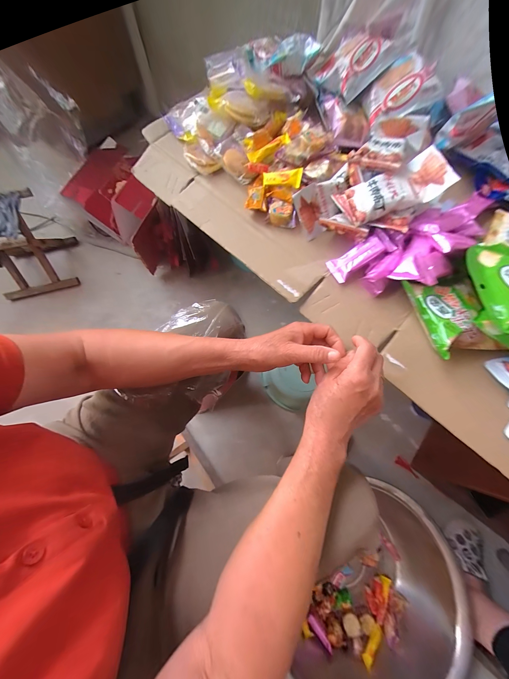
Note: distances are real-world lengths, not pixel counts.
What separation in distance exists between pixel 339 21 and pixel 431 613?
142.7cm

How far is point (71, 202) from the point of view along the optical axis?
827 mm

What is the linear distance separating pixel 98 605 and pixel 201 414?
589mm

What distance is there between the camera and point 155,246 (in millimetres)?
769

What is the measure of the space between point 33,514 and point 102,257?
38.75 inches

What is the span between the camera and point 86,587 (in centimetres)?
18.1

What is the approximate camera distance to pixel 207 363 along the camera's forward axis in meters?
0.310

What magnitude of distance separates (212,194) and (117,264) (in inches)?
26.67

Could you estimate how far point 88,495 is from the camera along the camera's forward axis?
236 millimetres

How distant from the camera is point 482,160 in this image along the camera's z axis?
1.403 ft

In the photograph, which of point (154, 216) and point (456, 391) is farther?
point (154, 216)

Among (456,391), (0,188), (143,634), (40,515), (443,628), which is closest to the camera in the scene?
(40,515)

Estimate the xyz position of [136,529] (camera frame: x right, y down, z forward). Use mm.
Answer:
(-146, 235, 284)

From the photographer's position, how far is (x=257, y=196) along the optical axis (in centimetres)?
41.7

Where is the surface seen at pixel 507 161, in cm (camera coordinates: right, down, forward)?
(45.6, -32.1, 41.3)

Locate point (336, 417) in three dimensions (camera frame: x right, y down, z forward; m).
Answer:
(0.093, 0.088, 0.259)

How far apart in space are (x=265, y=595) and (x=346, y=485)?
0.137 m

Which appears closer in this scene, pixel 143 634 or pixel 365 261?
pixel 143 634

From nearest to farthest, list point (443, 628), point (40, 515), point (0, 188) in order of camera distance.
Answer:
point (40, 515) < point (443, 628) < point (0, 188)

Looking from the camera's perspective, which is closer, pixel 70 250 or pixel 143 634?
pixel 143 634

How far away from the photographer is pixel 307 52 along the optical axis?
1.444 ft

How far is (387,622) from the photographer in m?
0.570

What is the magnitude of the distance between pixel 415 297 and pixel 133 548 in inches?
18.95
